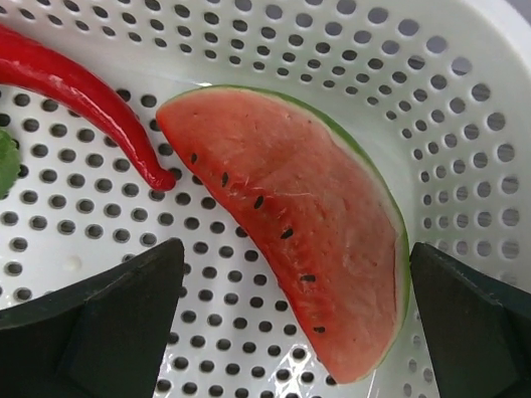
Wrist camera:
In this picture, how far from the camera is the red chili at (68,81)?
About 6.2 in.
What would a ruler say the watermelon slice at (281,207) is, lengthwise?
About 4.8 in.
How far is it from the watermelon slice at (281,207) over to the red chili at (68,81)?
About 4.0 in.
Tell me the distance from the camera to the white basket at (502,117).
About 5.6 in.
